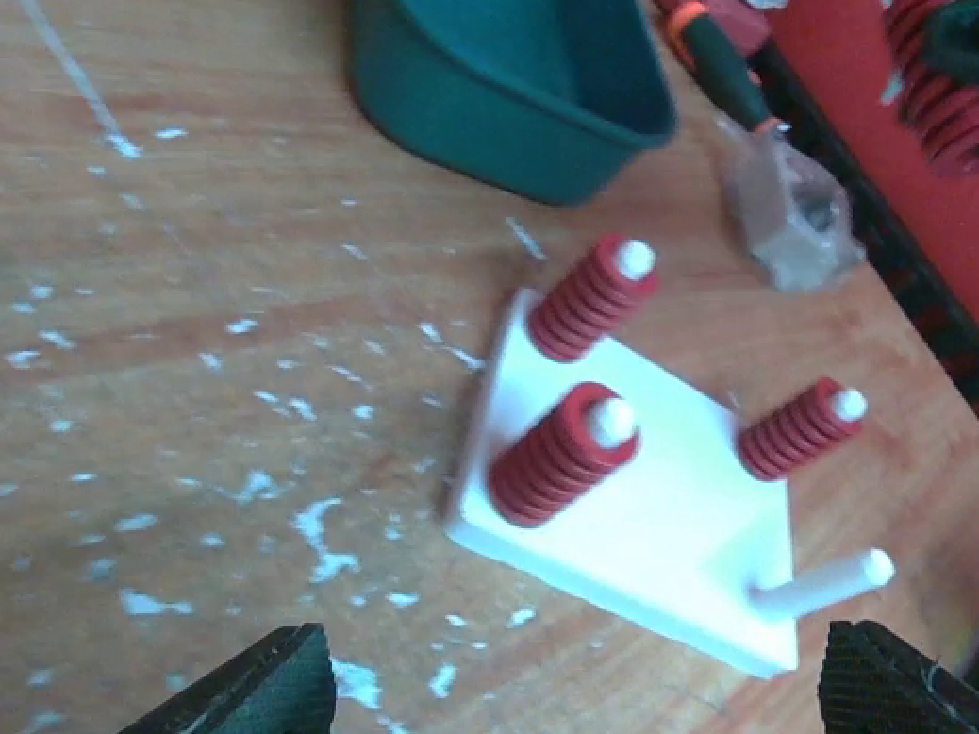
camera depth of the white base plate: 11.5 inches
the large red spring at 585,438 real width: 1.0 inches
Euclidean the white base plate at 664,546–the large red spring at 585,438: 3.6 inches
